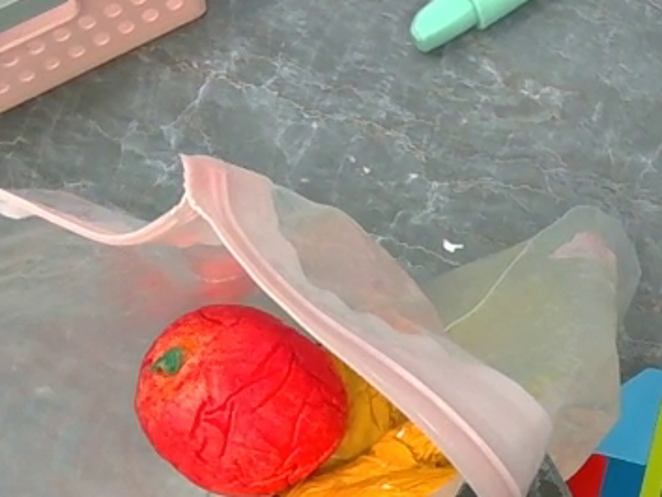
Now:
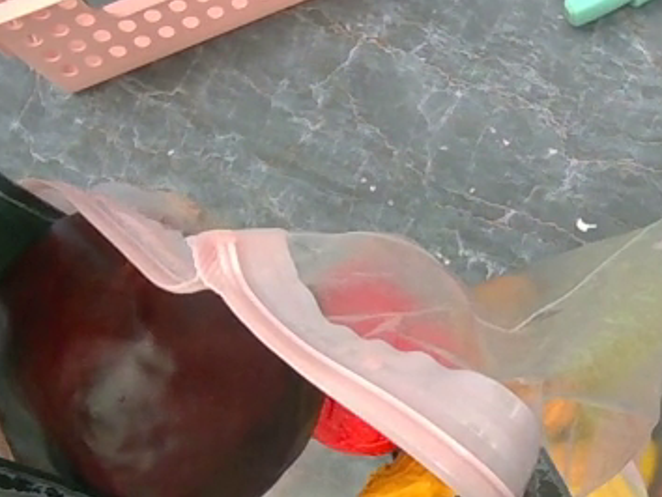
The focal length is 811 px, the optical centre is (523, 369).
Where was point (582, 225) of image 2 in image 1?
[449, 245]
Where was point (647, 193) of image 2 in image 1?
[509, 209]
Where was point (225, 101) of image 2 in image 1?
[71, 148]
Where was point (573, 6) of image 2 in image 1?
[419, 32]
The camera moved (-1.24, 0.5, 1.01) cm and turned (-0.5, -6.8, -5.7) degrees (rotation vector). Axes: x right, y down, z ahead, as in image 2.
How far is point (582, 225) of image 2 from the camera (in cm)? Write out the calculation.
In image 1: (449, 245)
Lens distortion: small
With the camera's turn undone = (449, 245) rotated by (0.5, 6.8, 5.7) degrees = (558, 236)
Parallax in x = 558 - 582 = -24 px
Pixels from centre = 558 - 523 = 35 px
Depth = (focal length · move right - pixels from centre · move ahead) / parallax = (811 · (-1.24) - 35 · 1.01) / (-24) = (-1005.64 - 35.35) / (-24) = -1040.99 / (-24) = 43.4 cm
